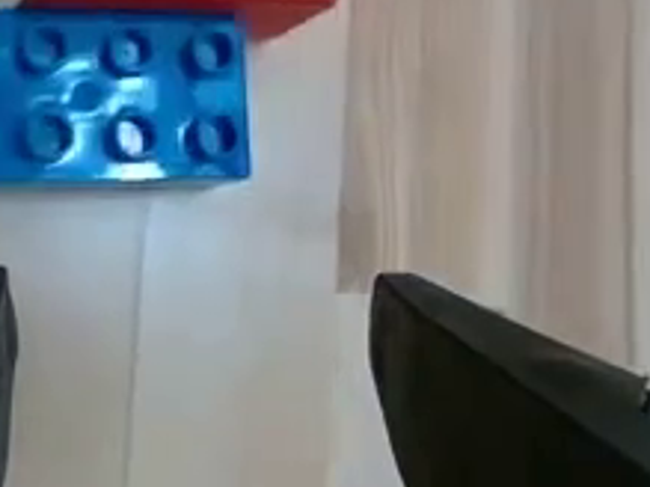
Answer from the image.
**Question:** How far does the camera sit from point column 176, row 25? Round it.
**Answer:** about 18 cm

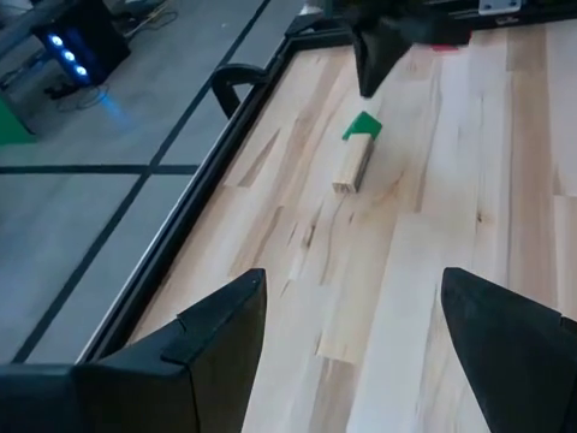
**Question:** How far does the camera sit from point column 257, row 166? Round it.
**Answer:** about 49 cm

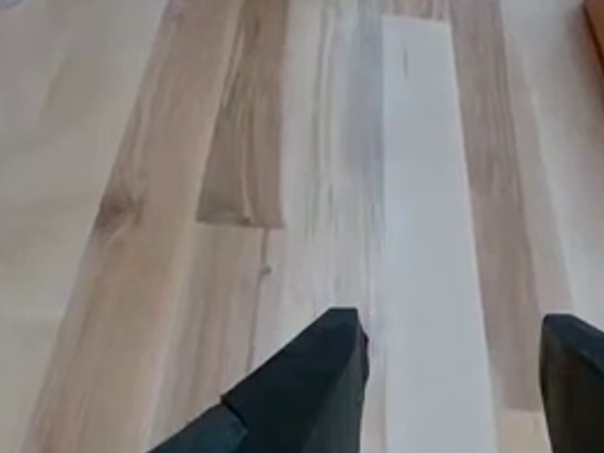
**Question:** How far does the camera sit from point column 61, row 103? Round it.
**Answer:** about 40 cm

